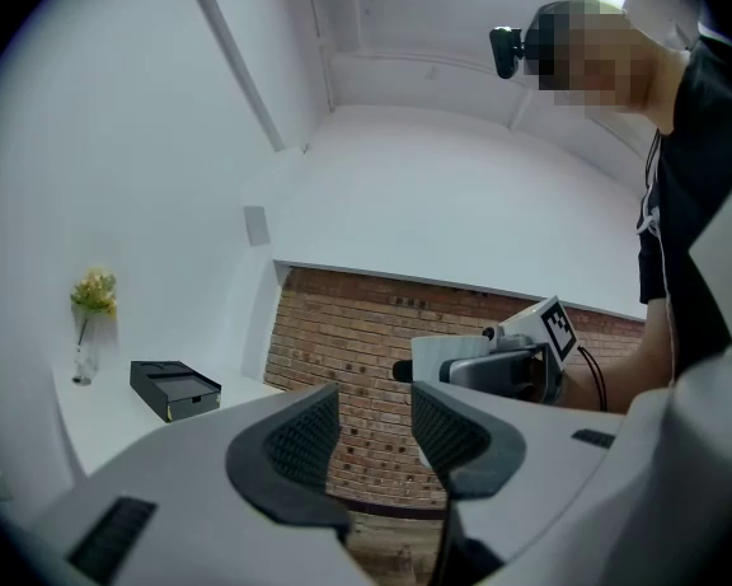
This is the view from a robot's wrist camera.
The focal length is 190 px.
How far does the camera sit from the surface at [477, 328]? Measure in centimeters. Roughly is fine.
Around 97 cm

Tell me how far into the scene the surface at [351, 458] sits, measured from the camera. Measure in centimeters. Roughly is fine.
Around 86 cm

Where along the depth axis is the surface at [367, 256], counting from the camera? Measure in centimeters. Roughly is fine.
Around 98 cm

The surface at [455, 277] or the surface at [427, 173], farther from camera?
The surface at [427, 173]

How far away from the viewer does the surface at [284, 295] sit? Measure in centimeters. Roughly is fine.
Around 114 cm

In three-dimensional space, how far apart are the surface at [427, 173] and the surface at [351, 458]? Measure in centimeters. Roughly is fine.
Around 177 cm

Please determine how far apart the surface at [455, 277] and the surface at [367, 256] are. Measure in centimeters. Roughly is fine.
Around 46 cm

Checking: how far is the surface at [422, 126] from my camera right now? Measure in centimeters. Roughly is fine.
Around 121 cm

